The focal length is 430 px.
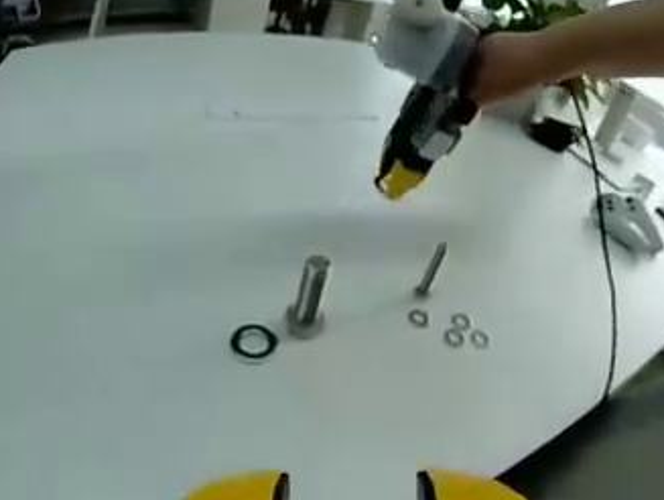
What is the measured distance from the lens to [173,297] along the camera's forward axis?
34.2cm

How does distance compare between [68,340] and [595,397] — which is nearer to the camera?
[68,340]

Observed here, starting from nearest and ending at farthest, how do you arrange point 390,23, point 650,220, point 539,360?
point 390,23, point 539,360, point 650,220

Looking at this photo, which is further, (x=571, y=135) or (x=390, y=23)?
(x=571, y=135)

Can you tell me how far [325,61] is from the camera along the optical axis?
1.01 metres

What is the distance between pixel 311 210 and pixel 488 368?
0.25 m

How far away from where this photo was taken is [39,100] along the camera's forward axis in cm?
59.9

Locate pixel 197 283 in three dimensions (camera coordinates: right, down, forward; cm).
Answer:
(-11.6, 2.8, 36.0)

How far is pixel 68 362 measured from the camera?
0.27 metres

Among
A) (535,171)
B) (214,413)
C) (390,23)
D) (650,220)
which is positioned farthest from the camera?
(535,171)

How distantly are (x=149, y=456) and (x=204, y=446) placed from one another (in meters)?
0.04

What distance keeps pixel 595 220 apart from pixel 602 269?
15.3 centimetres

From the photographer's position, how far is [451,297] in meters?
0.42

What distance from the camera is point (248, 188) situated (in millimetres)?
490

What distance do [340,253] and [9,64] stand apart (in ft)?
3.18

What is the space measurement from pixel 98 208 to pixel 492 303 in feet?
1.41

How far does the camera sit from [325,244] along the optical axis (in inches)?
17.29

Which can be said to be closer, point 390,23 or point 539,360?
point 390,23

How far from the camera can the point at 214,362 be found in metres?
0.30

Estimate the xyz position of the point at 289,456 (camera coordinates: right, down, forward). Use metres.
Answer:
(-0.029, 0.135, 0.259)

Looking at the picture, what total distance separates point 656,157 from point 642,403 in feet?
5.32

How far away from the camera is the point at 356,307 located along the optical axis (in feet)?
1.24

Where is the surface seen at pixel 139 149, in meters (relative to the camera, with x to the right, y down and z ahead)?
(-0.253, -0.135, 0.514)
